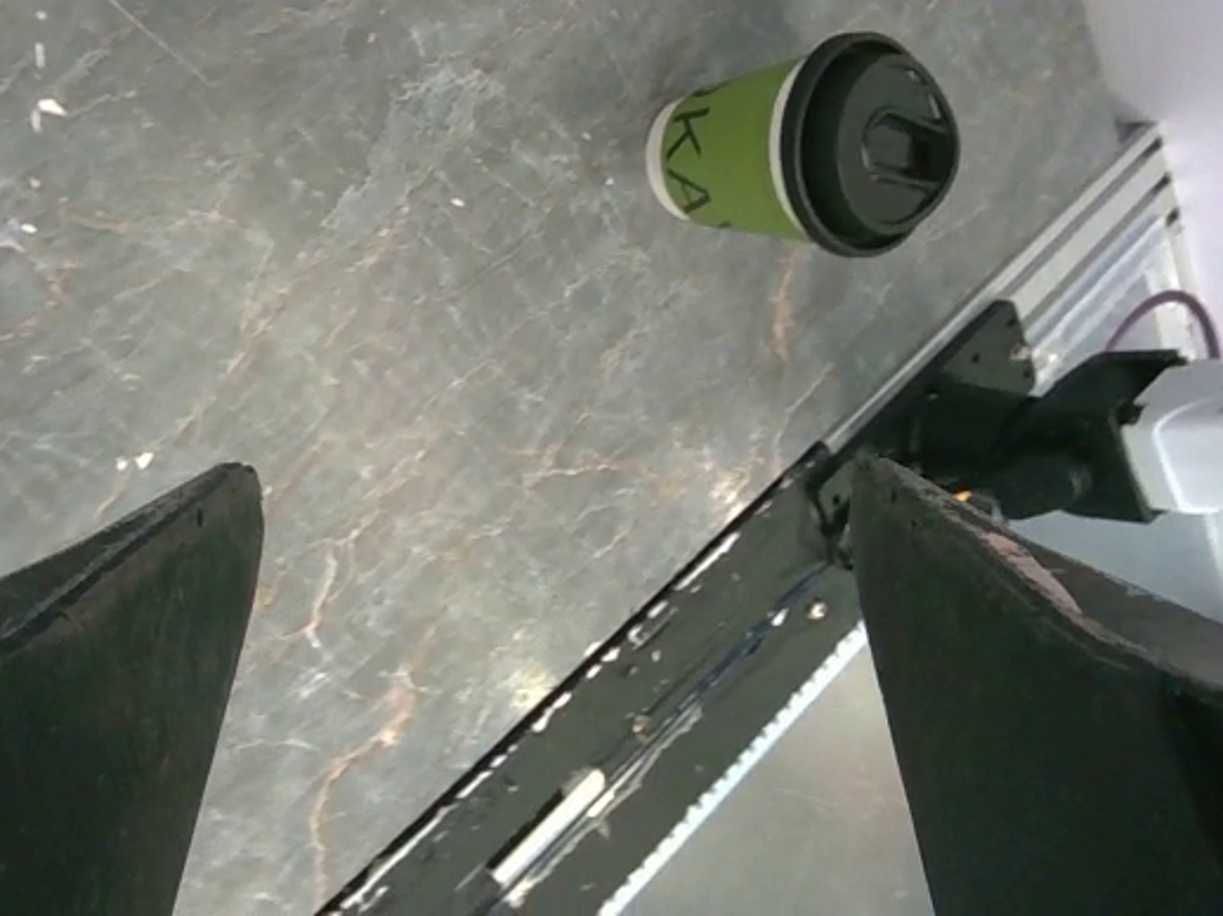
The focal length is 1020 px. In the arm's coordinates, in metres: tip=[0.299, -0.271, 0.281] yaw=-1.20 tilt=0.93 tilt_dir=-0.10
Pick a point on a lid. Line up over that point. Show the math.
Lid: at (877, 135)
Where the gripper would land: (174, 350)
Gap right in the picture ≈ 0.241 m
Gap up in the picture ≈ 0.081 m
Picture right, in the arm's axes = (cos(yaw), sin(yaw)) = (cos(-1.20), sin(-1.20)) = (0.362, -0.932)
Picture up, in the arm's axes = (-sin(yaw), cos(yaw)) = (0.932, 0.362)
Move = gap right × picture right + gap up × picture up = 0.241 × (0.362, -0.932) + 0.081 × (0.932, 0.362) = (0.163, -0.195) m
New position = tip + move = (0.299, -0.271) + (0.163, -0.195) = (0.462, -0.466) m
Distance to move = √(0.163² + (-0.195)²) = 0.254 m
Lined up to begin with (within 0.02 m)? 0.254 ≥ 0.02, so no
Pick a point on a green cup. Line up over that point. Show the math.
Green cup: at (801, 154)
Where the gripper would land: (174, 350)
Gap right in the picture ≈ 0.214 m
Gap up in the picture ≈ 0.073 m
Picture right, in the arm's axes = (cos(yaw), sin(yaw)) = (cos(-1.20), sin(-1.20)) = (0.362, -0.932)
Picture up, in the arm's axes = (-sin(yaw), cos(yaw)) = (0.932, 0.362)
Move = gap right × picture right + gap up × picture up = 0.214 × (0.362, -0.932) + 0.073 × (0.932, 0.362) = (0.146, -0.173) m
New position = tip + move = (0.299, -0.271) + (0.146, -0.173) = (0.445, -0.444) m
Distance to move = √(0.146² + (-0.173)²) = 0.226 m
Lined up to begin with (within 0.02 m)? 0.226 ≥ 0.02, so no
